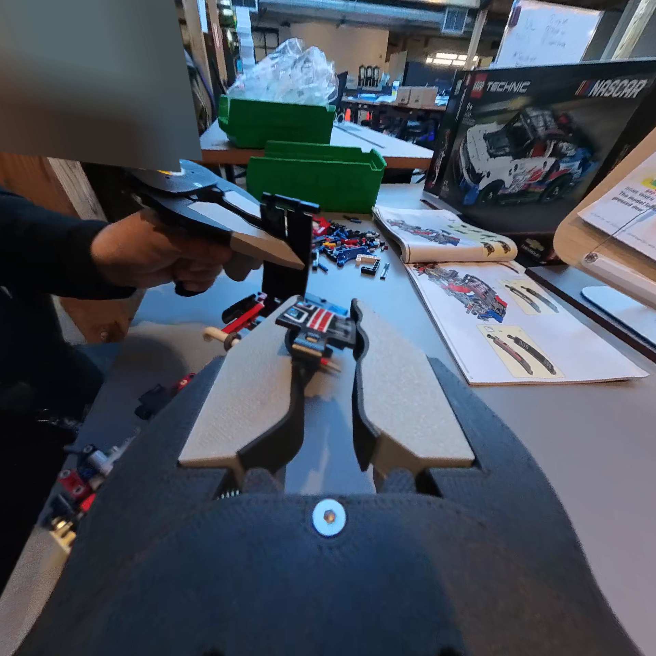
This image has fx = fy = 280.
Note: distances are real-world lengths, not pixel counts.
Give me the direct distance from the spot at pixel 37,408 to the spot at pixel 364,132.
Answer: Roughly 1525 millimeters in a straight line.
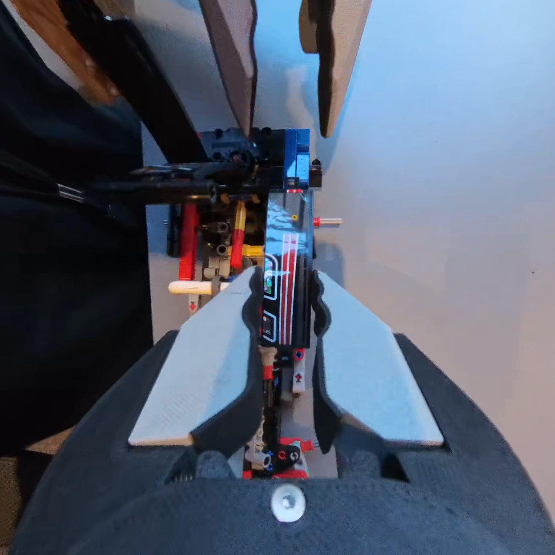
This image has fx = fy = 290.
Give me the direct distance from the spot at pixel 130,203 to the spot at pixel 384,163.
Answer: Roughly 184 millimeters in a straight line.
